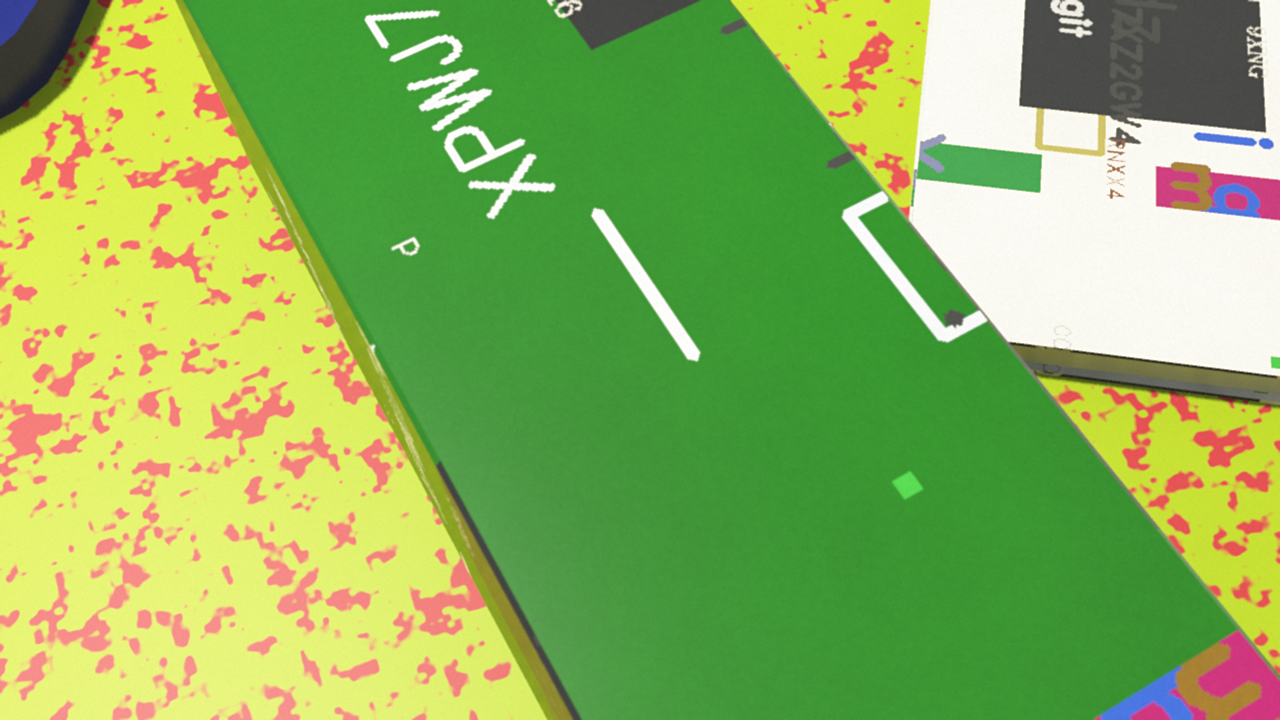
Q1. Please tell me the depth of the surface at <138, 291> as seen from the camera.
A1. 26.1 centimetres.

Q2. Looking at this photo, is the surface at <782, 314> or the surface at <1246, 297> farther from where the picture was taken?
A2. The surface at <1246, 297>.

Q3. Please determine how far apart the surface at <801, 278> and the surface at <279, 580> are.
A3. 10.7 centimetres.

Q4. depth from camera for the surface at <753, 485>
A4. 16.4 centimetres.

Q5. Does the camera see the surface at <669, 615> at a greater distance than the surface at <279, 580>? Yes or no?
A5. No.

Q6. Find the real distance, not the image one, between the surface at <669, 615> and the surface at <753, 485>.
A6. 1.9 centimetres.

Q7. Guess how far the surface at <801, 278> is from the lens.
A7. 17.8 centimetres.

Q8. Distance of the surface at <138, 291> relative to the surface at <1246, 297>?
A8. 19.8 centimetres.

